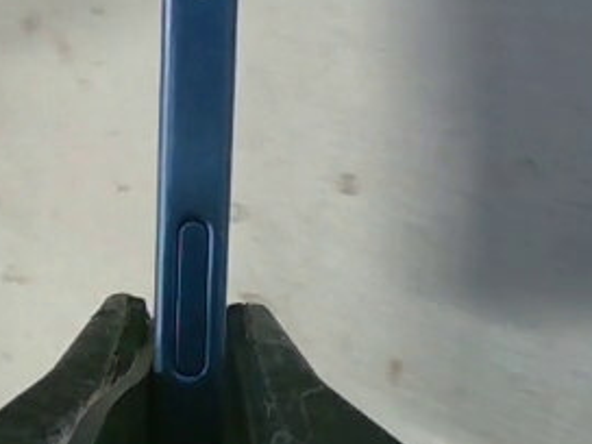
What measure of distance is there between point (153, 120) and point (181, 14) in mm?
158

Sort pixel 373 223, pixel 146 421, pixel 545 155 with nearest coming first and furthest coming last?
pixel 146 421 < pixel 545 155 < pixel 373 223

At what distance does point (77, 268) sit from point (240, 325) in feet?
0.58

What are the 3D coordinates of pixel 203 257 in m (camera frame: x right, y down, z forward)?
(-0.010, 0.004, 0.102)

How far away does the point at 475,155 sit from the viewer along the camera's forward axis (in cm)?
19.1

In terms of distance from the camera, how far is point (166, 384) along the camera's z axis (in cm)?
10.4

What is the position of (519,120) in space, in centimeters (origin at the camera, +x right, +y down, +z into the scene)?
(4.2, -1.9, 18.3)

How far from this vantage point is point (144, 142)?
0.26 m

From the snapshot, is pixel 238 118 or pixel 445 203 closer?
pixel 445 203

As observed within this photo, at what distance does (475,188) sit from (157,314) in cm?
10.4

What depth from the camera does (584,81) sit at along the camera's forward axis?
0.569 ft

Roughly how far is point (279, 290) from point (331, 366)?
0.073ft

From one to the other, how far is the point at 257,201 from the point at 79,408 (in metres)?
0.14

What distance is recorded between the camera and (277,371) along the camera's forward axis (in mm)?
108

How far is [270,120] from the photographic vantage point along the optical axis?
0.737 ft

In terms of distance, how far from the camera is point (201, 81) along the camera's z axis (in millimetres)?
98

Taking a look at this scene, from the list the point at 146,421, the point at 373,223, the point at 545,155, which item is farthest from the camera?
the point at 373,223

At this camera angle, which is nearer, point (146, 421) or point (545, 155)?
point (146, 421)

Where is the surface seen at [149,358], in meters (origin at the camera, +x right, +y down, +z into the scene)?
(-0.018, 0.016, 0.113)

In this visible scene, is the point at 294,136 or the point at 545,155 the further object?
the point at 294,136

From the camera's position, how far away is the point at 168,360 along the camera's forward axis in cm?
10.4

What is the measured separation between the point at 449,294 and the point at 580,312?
0.03 meters

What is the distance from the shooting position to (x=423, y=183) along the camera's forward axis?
7.88 inches
